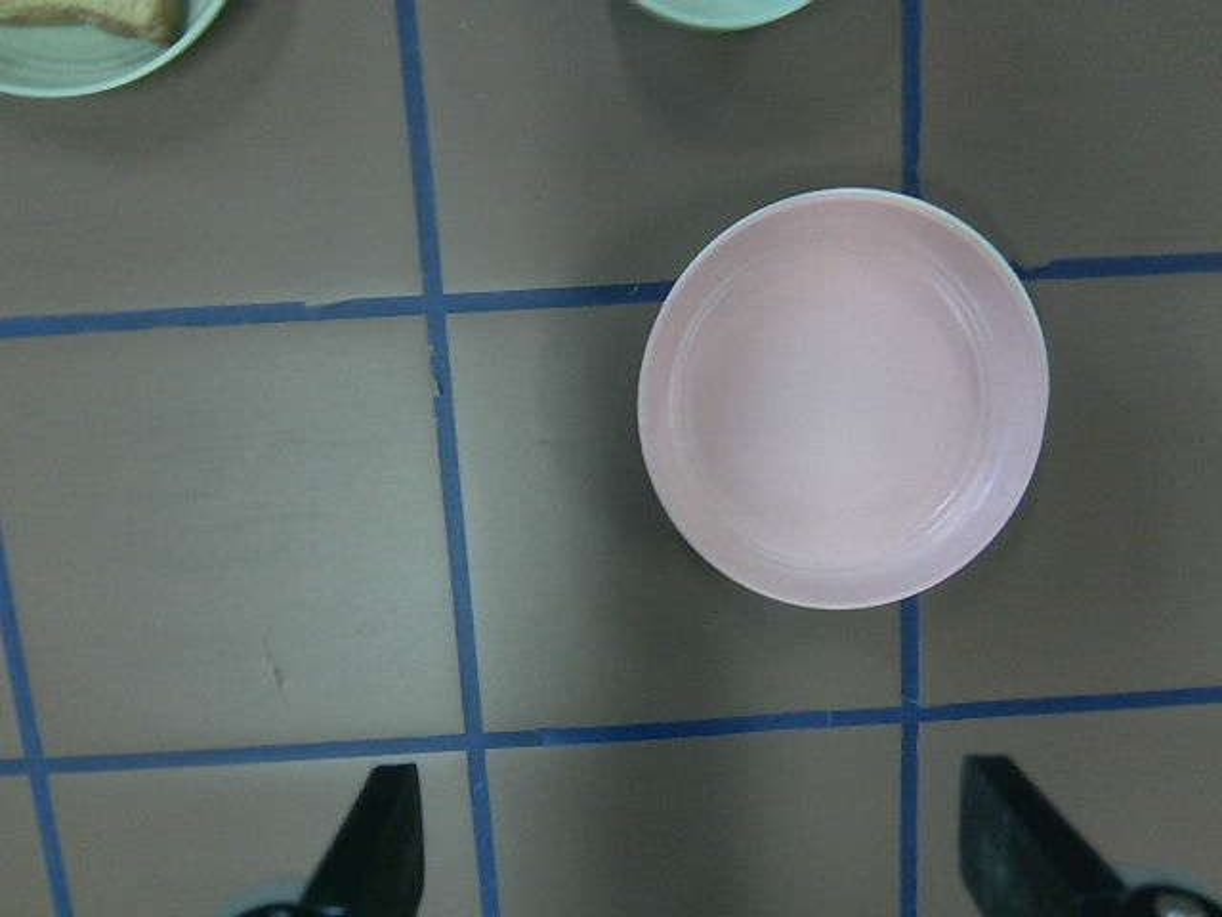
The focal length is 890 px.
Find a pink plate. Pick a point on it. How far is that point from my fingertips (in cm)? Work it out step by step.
Where the fingertips would meet: pixel (684, 779), depth: about 16.0 cm
Pink plate: pixel (842, 409), depth: about 45.9 cm
Ahead = object depth - fingertip depth = 45.9 - 16.0 = 29.9 cm
Right of the fingertips: about 10.5 cm
Down from the fingertips: about -8.5 cm
Total distance = sqrt(ahead^2 + right^2 + down^2) = sqrt(29.9^2 + 10.5^2 + (-8.5)^2) = 32.8 cm
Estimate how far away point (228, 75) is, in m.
0.426
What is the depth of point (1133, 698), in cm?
49.8
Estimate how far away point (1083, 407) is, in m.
0.467
